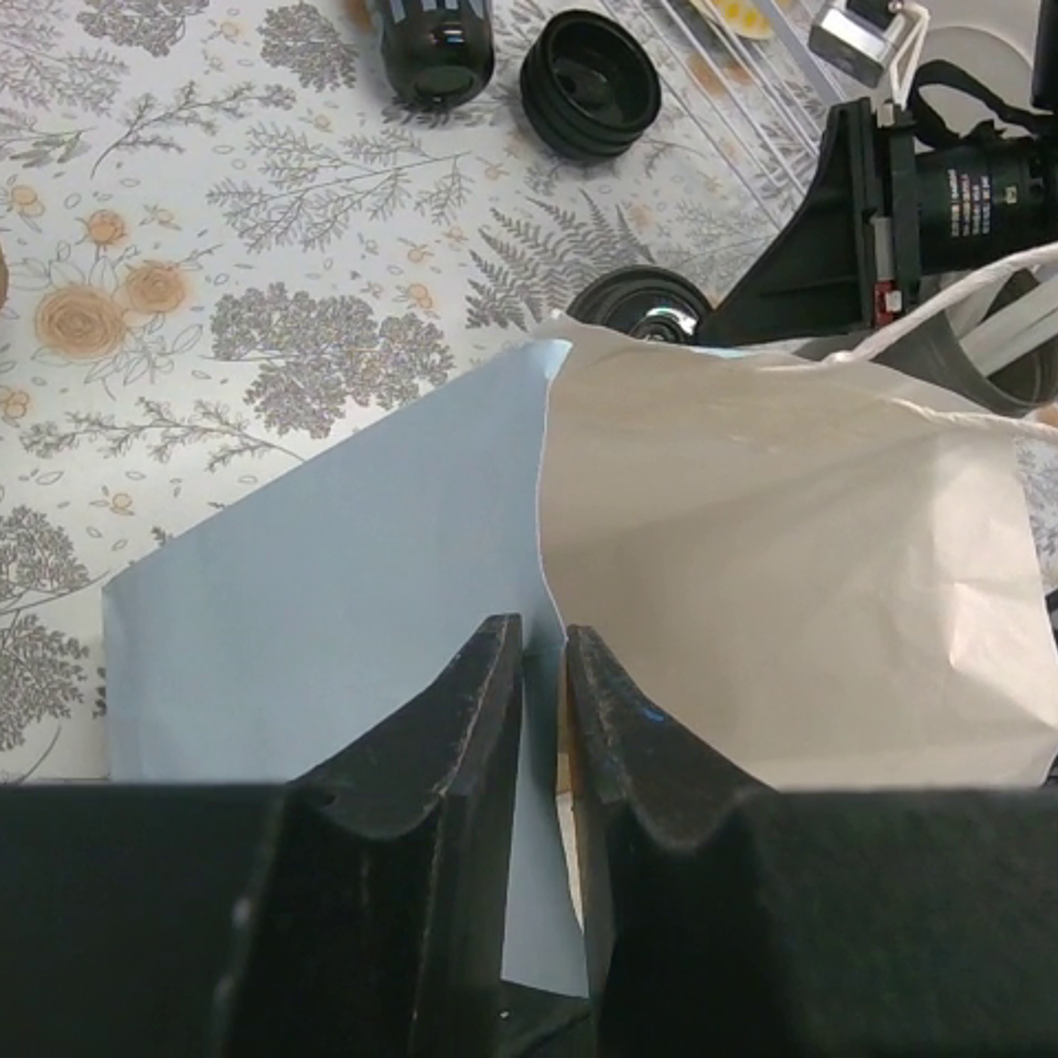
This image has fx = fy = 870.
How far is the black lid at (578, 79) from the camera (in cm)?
53.1
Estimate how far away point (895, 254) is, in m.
0.385
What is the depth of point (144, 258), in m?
0.441
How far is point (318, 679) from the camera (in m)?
0.206
